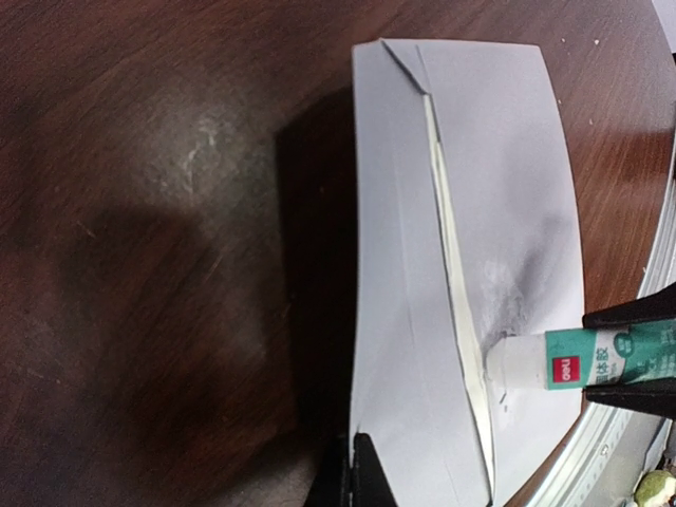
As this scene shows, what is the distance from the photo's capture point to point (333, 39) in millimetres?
89

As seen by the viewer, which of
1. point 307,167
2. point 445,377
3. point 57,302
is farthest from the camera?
point 445,377

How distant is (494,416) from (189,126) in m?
0.157

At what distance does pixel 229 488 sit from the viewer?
8.8cm

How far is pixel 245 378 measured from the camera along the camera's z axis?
88mm

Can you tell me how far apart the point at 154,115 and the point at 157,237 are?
0.096 ft

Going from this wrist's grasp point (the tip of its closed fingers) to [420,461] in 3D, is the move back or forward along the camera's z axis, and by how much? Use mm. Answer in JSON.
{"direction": "forward", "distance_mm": 28}

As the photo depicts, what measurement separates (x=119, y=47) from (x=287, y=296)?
0.079 meters

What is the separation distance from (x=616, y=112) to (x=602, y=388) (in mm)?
195

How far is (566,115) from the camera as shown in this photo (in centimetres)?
14.8

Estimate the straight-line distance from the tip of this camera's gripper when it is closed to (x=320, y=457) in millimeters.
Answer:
15

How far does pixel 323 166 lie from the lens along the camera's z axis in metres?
0.093

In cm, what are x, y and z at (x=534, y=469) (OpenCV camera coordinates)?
(11.3, 12.3, 17.0)

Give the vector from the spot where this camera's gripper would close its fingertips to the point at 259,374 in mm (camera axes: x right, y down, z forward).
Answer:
(-24, -24, -3)

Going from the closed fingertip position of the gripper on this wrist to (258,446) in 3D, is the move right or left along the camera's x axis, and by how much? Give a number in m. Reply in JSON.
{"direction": "left", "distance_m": 0.027}

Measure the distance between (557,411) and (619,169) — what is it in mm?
161

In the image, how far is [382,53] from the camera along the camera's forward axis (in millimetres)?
97

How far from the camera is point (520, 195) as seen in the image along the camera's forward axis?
13.1 cm

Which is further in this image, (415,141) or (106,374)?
(415,141)

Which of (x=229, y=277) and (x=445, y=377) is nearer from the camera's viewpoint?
(x=229, y=277)

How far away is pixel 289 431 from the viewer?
95mm

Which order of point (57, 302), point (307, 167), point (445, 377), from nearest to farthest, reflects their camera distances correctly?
point (57, 302)
point (307, 167)
point (445, 377)

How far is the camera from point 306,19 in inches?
3.35

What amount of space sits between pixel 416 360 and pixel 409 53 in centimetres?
10.1

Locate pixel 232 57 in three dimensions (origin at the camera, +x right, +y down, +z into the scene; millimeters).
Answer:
(-29, -53, 78)

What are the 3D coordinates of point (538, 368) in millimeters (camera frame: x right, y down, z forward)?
(69, 37, 112)

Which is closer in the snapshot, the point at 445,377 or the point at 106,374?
the point at 106,374
